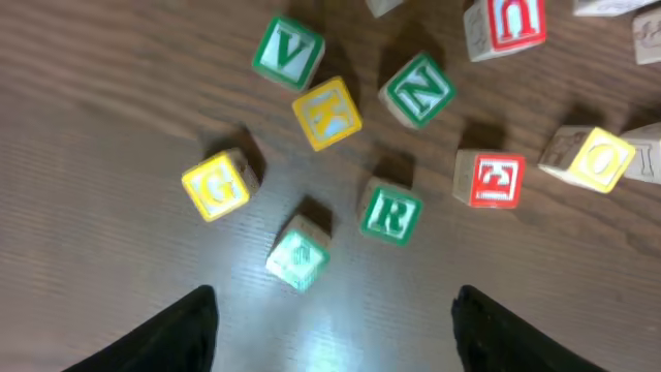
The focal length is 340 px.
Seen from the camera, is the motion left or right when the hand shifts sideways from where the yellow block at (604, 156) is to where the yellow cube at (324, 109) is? left
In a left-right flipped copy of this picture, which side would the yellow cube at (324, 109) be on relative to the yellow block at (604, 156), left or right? right
